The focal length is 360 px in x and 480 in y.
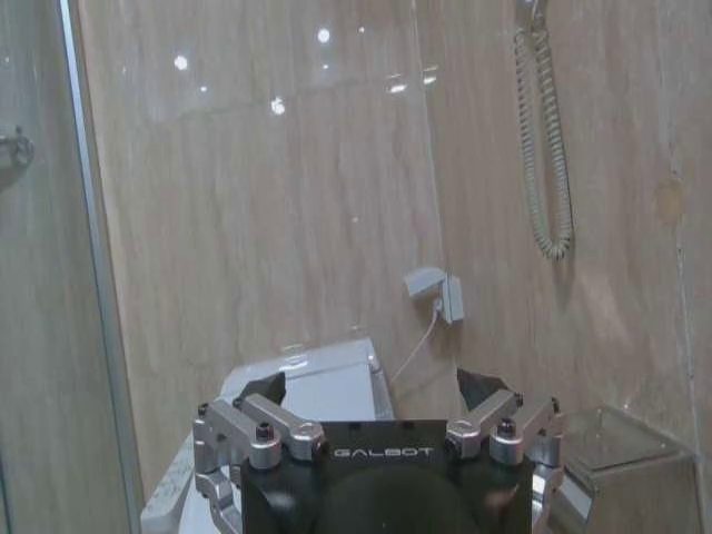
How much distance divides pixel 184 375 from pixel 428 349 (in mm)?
711

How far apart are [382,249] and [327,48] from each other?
46.9 centimetres

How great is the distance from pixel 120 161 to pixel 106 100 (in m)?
0.14

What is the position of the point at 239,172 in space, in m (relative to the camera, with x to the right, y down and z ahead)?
(-0.357, -0.218, 1.045)

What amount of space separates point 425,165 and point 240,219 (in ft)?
1.80

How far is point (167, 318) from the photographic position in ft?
3.39

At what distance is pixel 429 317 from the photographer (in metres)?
1.05

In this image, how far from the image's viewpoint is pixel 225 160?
1.04 metres

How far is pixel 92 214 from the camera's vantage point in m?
0.99

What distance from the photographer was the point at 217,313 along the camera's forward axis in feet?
3.42

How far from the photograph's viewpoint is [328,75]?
3.449 ft

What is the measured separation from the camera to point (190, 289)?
1038 mm

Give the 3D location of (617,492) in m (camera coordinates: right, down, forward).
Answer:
(0.225, 0.145, 0.318)

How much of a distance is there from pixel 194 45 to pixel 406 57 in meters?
0.62

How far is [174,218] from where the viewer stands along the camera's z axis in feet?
3.40

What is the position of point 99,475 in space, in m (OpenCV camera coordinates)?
(-0.701, 0.404, 0.948)

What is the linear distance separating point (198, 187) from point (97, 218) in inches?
11.06

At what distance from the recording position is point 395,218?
1054 mm
